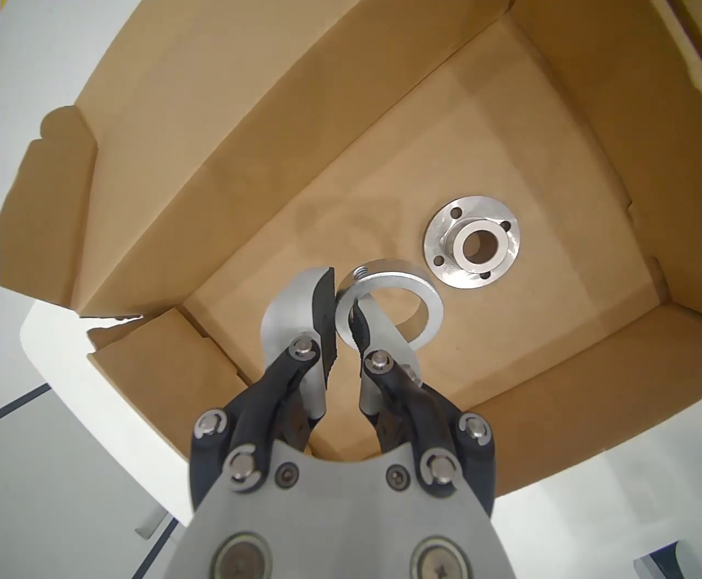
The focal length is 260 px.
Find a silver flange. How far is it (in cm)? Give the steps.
Location: (483, 244)
Opposite edges: (437, 276), (506, 207)
Span in the image = √((506 − 437)² + (276 − 207)²) = 98 px
Actual span ≈ 5.5 cm
Depth = focal length × actual span ÷ span in the image = 260 × 5.5 ÷ 98 = 14.6 cm
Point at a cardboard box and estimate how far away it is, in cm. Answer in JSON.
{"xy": [235, 147], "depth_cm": 11.7}
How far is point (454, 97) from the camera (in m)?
0.143
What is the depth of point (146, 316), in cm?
19.4
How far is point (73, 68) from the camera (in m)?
0.242
